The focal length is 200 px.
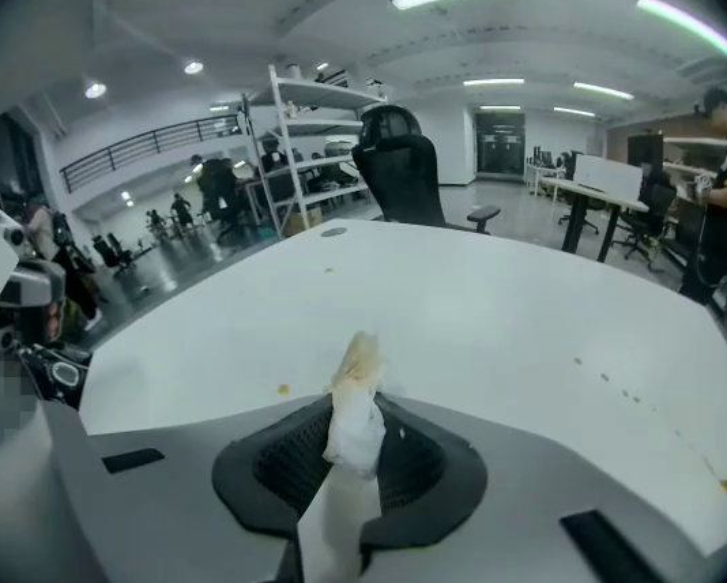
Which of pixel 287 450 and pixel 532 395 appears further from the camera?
pixel 532 395

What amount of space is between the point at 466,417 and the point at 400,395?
0.046 metres

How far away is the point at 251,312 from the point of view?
8.67 inches

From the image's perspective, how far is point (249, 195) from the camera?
283.0cm

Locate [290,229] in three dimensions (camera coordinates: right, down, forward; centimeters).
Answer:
(-84.5, -73.0, 227.0)

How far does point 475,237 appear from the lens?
307 millimetres

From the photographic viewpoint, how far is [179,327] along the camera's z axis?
0.696 feet

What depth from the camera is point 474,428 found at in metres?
0.107

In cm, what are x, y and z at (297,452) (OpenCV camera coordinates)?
(-2.5, 6.4, 6.6)

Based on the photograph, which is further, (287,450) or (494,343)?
(494,343)

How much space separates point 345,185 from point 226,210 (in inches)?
70.74

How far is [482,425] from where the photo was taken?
0.353 feet

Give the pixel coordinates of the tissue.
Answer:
(358, 356)

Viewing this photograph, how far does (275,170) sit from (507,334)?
2414 mm

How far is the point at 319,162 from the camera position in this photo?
1.913 m

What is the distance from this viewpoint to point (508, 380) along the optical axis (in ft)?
0.380

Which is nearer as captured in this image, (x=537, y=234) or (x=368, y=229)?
(x=368, y=229)

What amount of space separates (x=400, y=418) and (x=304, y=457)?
0.044m
